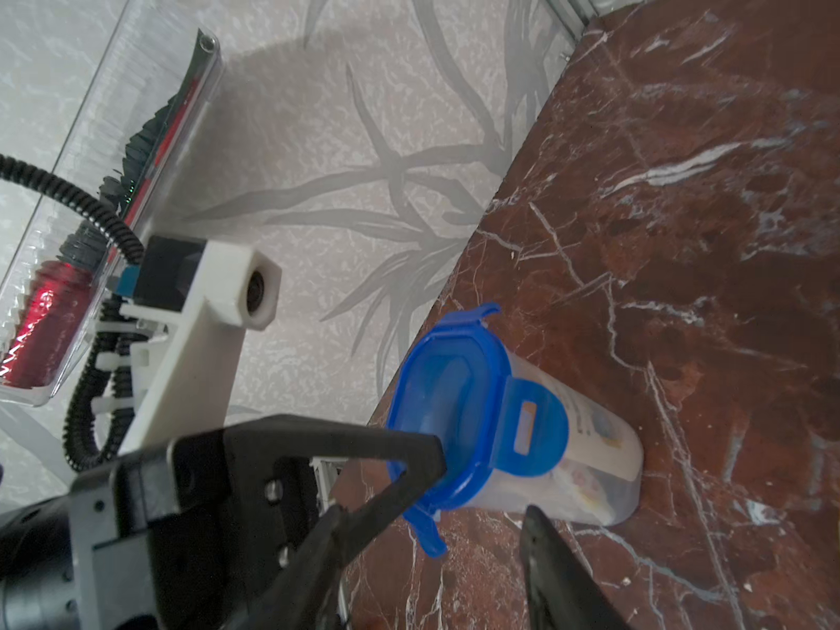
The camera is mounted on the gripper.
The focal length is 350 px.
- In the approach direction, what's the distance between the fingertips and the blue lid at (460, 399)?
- 7.1 centimetres
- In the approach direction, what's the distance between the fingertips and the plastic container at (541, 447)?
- 5.4 centimetres
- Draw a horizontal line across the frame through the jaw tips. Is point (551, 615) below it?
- Yes
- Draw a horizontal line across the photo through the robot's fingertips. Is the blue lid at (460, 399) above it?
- Yes
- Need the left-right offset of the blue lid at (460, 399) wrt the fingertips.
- 1.3 centimetres right
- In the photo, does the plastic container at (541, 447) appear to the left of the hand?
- No
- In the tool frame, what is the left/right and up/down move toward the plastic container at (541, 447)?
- 4.9 centimetres right, 3.1 centimetres down
